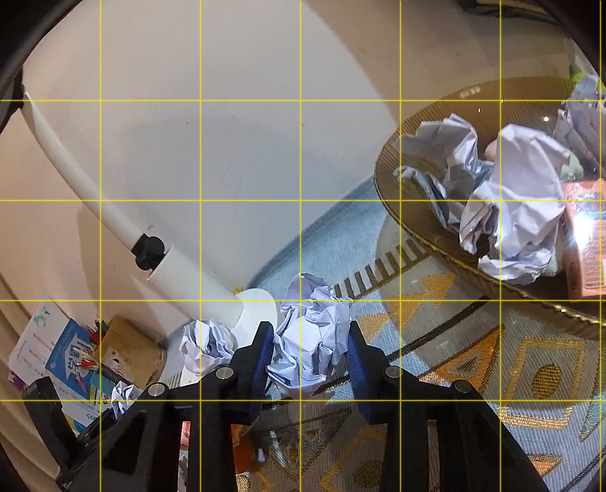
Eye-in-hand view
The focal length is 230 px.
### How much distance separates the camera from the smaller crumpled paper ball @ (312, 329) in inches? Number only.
4.4

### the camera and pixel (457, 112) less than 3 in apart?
No

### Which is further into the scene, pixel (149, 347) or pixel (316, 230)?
pixel (149, 347)

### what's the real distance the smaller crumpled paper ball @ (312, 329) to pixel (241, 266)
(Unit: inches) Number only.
7.7

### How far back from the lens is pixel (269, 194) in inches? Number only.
9.4

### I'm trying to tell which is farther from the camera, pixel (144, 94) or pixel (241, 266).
pixel (241, 266)

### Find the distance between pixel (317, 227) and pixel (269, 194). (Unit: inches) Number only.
2.6

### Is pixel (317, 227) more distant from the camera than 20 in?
No

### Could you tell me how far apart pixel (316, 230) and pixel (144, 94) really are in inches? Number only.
10.2

